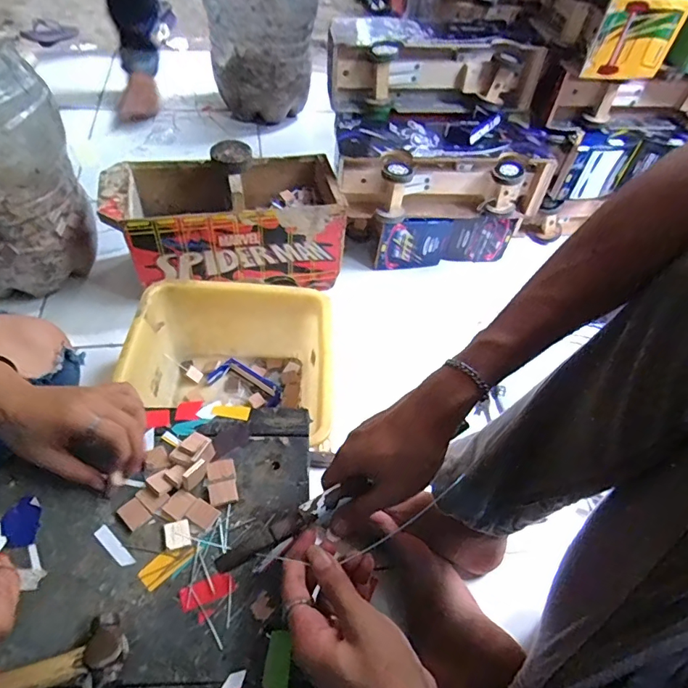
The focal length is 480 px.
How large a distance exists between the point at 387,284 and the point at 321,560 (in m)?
0.894

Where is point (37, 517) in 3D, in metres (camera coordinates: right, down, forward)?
(-0.257, 0.146, 0.380)

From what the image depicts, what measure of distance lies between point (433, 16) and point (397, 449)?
1138mm

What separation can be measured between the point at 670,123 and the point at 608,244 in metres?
0.839

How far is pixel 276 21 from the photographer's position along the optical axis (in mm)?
1085

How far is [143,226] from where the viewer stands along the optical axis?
0.716 meters

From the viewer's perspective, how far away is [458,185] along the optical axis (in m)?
0.881

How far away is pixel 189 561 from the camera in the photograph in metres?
0.370

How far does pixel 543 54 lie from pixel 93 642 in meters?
1.033

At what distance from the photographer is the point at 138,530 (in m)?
0.382

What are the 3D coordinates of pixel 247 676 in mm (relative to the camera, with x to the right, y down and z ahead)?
(-70, 240, 323)

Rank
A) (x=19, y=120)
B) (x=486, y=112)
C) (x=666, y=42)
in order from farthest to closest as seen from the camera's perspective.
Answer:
(x=486, y=112) > (x=666, y=42) > (x=19, y=120)

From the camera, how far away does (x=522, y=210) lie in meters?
0.930

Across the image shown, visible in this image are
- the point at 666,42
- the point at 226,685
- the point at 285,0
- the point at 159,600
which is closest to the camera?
the point at 226,685

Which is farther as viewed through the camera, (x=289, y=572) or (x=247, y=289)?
(x=247, y=289)

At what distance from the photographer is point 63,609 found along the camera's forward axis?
1.111 feet

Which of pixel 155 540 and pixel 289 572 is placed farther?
pixel 155 540

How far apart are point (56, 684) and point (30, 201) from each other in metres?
0.657

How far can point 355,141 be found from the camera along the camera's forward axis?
2.757 ft

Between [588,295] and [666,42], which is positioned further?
[666,42]

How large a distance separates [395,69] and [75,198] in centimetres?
57.8

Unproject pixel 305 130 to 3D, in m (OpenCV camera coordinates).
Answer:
(-0.106, -0.550, 1.310)

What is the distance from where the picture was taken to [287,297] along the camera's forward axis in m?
0.722
